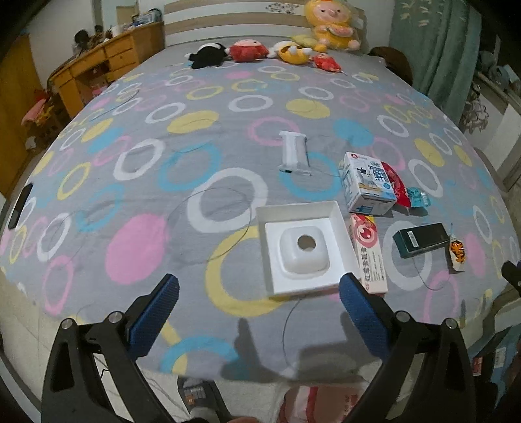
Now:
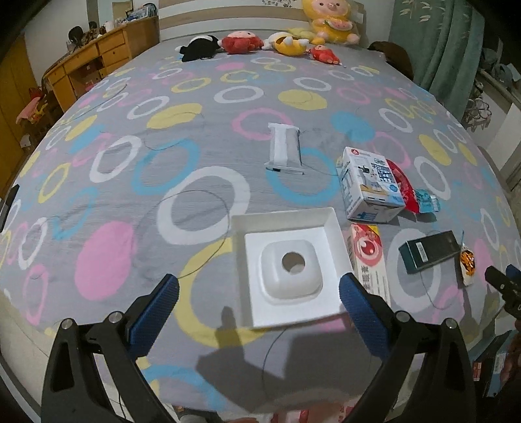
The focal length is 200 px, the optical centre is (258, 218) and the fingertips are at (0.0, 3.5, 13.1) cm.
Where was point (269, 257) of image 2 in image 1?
[286, 239]
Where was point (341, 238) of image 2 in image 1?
[344, 227]
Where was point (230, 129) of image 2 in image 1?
[246, 136]
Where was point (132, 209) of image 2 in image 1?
[161, 203]
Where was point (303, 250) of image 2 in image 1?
[313, 234]
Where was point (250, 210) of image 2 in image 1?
[269, 203]
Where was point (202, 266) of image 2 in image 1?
[229, 249]
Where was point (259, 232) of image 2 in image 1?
[277, 222]
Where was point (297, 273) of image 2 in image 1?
[309, 251]
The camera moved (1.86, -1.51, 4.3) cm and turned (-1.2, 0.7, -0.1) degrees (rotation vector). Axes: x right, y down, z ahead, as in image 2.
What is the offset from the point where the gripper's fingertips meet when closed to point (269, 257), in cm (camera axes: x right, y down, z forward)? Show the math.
In image 1: (286, 239)
Lens distortion: small
Corrected for the turn = (286, 239) rotated by (1.2, -0.7, 0.1) degrees = (283, 235)
Parallax in y = 235 - 257 = -22 px
Pixels from centre = 235 - 218 = 17 px
Depth = (focal length * move down - pixels from centre * move ahead) / parallax = (200 * (-1.51) - 17 * 4.3) / (-22) = (-302 - 73.1) / (-22) = -375.1 / (-22) = 17.1 cm
Right of the camera = (x - centre x) * depth / focal length = (269 - 258) * 17.1 / 200 = 0.9 cm
Down from the camera = (y - centre y) * depth / focal length = (257 - 218) * 17.1 / 200 = 3.3 cm
Offset = (right, down, depth) - fingertips = (0.9, 3.3, 17.1) - (0.0, 3.5, 13.1) = (0.9, -0.2, 4.0) cm
Is that point where the fingertips would close? no
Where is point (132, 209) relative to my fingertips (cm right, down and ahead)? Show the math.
In image 1: (161, 203)
Lens distortion: too large to triangulate
Depth by eye ~ 21.6 cm
Right of the camera ~ -15.8 cm
Down from the camera ~ -1.2 cm
Offset = (right, down, depth) - fingertips = (-15.8, -1.2, 21.6) - (0.0, 3.5, 13.1) = (-15.8, -4.7, 8.5) cm
Is that point where the fingertips would close? no
